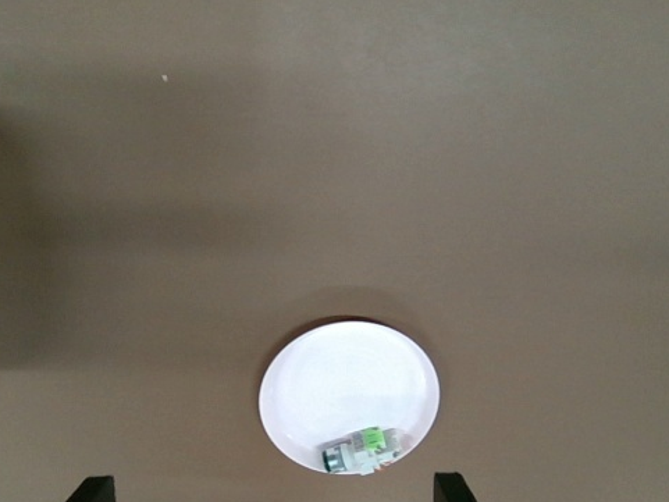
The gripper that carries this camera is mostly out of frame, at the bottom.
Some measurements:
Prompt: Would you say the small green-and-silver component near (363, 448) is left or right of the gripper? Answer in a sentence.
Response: Aligning the TCP with the small green-and-silver component near (363, 448) requires a shift to the right.

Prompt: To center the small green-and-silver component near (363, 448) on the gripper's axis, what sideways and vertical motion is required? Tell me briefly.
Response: Shift 0.070 meters right and 0.152 meters down.

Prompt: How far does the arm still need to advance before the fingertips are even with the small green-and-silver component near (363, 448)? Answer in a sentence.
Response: The fingertips would draw even with the small green-and-silver component near (363, 448) after a forward move of 0.381 meters.

